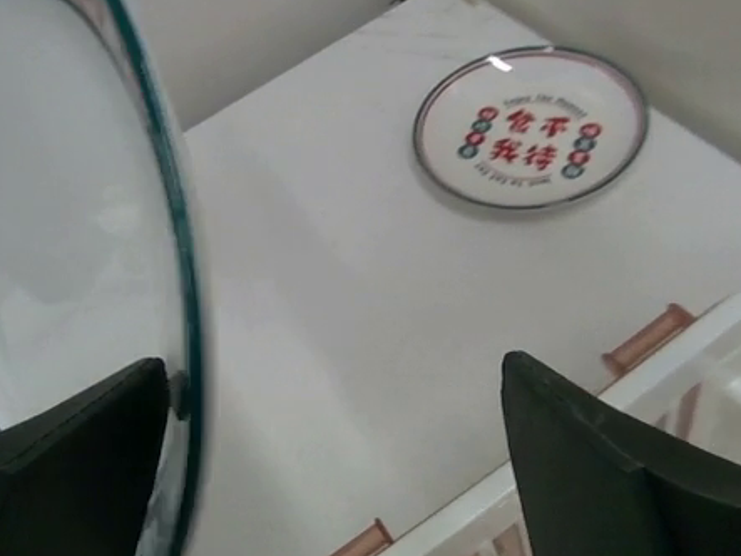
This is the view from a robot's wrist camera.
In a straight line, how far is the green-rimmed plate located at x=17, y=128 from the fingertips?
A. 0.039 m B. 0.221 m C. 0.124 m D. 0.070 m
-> C.
